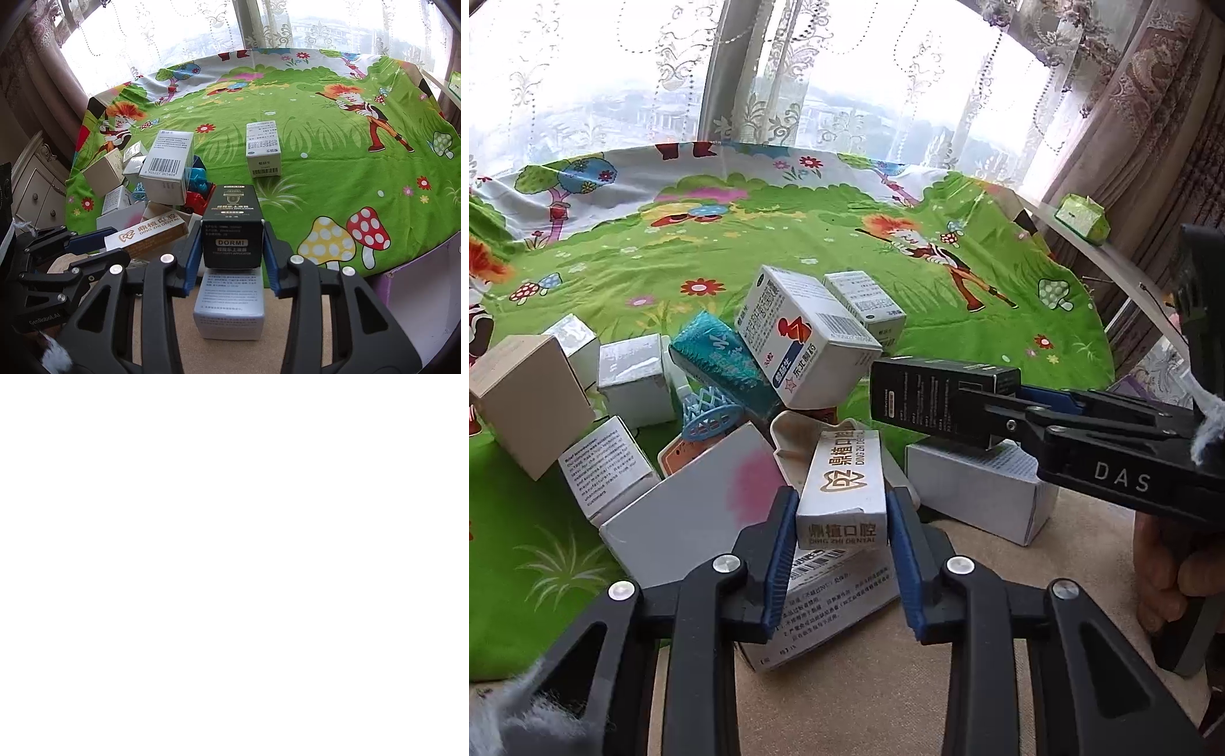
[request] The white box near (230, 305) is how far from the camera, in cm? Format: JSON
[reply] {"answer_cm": 8.4}
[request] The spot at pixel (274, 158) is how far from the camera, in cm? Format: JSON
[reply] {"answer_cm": 19.5}
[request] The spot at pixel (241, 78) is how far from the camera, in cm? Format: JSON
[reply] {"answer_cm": 46.7}
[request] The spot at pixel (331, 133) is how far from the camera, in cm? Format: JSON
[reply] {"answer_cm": 25.1}
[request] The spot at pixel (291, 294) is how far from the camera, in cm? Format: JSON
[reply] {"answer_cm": 6.2}
